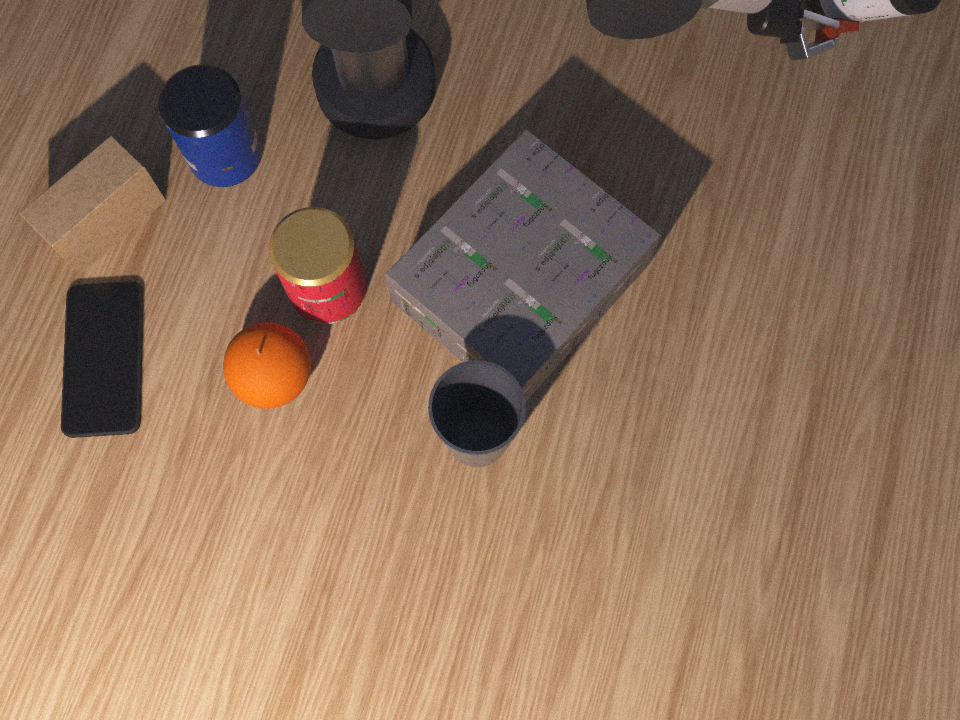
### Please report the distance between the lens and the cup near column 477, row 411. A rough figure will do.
Somewhere near 103 cm.

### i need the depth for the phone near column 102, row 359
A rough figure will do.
The depth is 104 cm.

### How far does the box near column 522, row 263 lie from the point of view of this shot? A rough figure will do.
The camera is 100 cm from the box near column 522, row 263.

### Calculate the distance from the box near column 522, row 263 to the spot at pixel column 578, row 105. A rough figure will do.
approx 22 cm

